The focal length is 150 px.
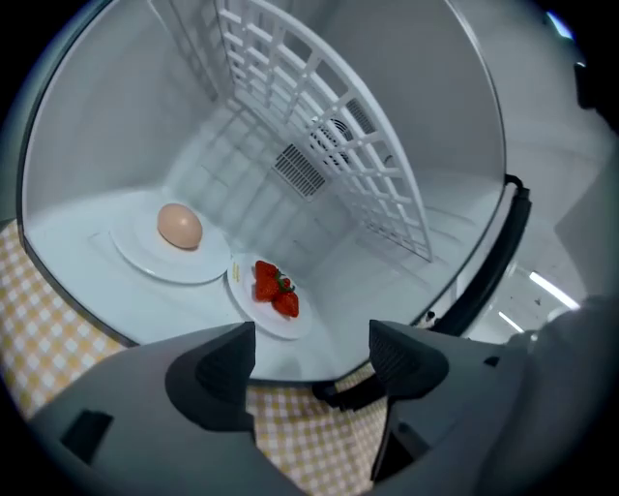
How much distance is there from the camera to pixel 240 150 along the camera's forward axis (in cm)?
18.7

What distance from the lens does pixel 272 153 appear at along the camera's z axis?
0.205 meters

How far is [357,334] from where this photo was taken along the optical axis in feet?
0.622

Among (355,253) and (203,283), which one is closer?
(203,283)

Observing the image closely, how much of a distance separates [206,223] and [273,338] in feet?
0.621

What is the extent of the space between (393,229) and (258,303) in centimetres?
21.8

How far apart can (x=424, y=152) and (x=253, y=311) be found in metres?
0.388

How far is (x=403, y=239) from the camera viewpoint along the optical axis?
203mm

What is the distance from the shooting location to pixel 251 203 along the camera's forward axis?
0.228 m

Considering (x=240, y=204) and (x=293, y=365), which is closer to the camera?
(x=293, y=365)

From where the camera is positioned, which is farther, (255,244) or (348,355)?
(255,244)

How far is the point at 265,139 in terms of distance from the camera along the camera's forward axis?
0.192 meters

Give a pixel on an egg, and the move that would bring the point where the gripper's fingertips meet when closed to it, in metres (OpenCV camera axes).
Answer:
(180, 225), offset (-0.150, -0.080, 0.016)

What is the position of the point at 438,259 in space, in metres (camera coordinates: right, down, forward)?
(0.177, 0.013, 0.165)

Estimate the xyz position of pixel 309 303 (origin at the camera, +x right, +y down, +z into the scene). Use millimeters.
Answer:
(-2, 102, 266)

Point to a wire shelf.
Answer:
(329,127)

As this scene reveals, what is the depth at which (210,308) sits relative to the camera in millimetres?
121

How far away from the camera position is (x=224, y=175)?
19.5 cm
